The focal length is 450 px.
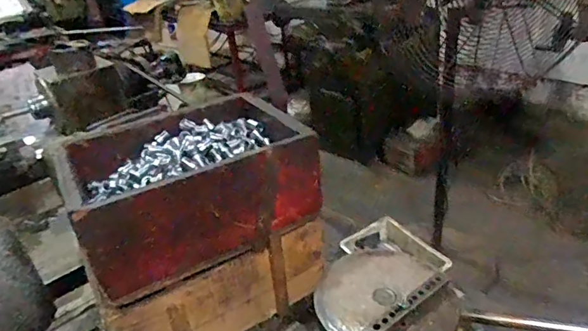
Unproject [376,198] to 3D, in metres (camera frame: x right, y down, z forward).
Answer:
(0.431, 0.171, 2.360)

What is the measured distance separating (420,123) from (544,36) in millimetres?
862

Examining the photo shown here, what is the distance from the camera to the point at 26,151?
117.2 centimetres

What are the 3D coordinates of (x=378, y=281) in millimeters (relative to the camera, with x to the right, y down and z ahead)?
(118, 163, 629)

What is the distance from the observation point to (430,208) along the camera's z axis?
226.5cm

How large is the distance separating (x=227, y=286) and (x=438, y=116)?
2.087 metres

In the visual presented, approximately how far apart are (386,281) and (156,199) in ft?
1.085

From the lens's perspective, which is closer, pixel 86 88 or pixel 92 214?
pixel 92 214

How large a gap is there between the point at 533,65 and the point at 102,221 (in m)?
1.967

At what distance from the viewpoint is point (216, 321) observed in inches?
27.82

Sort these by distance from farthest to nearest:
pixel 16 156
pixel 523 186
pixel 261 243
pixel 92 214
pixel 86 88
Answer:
pixel 523 186, pixel 86 88, pixel 16 156, pixel 261 243, pixel 92 214

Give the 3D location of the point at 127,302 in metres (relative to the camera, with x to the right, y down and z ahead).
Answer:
(-0.225, 0.184, 0.606)

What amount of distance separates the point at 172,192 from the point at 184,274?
0.135m

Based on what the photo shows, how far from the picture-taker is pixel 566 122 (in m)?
2.538

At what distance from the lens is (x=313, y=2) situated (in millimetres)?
2745

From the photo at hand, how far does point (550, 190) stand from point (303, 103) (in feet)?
4.827

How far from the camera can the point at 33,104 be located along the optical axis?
1.223 metres

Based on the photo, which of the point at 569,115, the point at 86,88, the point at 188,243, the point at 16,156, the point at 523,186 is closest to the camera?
the point at 188,243

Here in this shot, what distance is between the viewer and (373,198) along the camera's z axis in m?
2.362

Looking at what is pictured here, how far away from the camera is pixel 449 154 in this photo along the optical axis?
2663 millimetres

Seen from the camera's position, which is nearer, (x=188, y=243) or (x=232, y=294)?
(x=188, y=243)

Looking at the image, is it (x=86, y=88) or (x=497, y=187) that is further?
(x=497, y=187)

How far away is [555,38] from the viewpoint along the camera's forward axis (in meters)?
1.759
